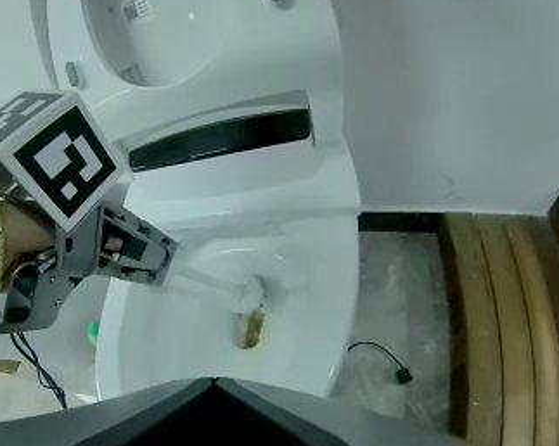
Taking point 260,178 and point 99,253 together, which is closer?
point 99,253

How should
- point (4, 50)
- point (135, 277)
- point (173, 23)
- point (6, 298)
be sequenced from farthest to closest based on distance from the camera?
point (4, 50) > point (173, 23) > point (135, 277) > point (6, 298)

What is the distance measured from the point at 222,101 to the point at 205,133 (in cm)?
6.4

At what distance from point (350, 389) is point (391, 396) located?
0.330 ft

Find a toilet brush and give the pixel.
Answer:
[251, 291]

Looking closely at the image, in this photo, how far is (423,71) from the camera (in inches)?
18.12

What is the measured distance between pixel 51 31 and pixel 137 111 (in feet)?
0.66

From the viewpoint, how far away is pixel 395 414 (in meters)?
0.51

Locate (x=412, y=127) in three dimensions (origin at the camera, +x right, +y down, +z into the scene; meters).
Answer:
(0.291, -0.207, 0.554)

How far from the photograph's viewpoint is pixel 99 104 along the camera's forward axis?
0.31 meters

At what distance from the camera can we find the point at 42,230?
13.0 cm

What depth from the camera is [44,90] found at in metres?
0.12

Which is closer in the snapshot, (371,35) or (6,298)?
(6,298)

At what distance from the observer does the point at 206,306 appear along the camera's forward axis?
524mm

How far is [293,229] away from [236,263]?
18.0cm

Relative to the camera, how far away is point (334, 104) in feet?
1.06

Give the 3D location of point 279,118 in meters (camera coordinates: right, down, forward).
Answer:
(0.003, -0.142, 0.353)

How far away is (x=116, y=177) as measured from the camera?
6.24 inches
